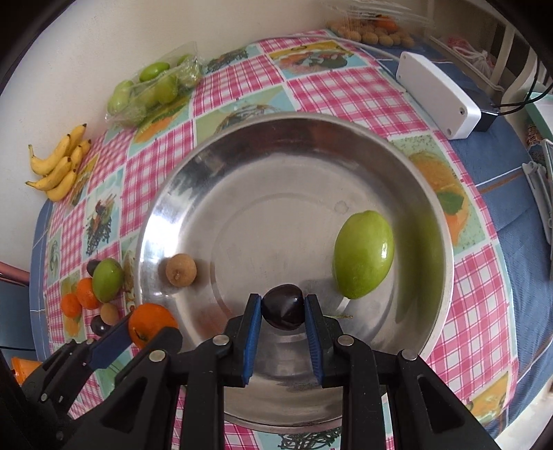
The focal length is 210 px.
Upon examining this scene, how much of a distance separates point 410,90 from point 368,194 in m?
0.17

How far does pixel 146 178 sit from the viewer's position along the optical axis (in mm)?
215

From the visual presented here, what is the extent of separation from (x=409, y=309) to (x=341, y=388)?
0.230 ft

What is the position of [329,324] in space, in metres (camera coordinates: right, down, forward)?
(0.023, 0.038, 0.093)

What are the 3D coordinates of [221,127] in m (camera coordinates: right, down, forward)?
(-0.065, -0.129, 0.204)

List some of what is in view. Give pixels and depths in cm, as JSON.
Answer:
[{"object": "small brown longan", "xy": [180, 269], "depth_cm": 15.0}, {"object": "dark plum", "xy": [282, 307], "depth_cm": 11.4}, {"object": "green fruit", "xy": [363, 254], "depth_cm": 11.1}]

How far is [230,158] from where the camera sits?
0.17 meters

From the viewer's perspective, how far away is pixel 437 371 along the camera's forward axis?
4.22 inches

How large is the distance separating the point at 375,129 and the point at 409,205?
0.298 feet

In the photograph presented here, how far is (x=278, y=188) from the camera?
170 millimetres

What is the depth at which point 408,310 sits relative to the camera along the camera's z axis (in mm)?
119

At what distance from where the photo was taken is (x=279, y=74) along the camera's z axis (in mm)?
210

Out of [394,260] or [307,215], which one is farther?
[307,215]

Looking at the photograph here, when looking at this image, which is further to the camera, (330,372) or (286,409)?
(286,409)

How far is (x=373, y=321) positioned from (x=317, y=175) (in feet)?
0.39

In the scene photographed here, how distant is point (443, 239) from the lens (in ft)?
0.34

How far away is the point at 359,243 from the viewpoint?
113mm

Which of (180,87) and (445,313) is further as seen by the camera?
(180,87)
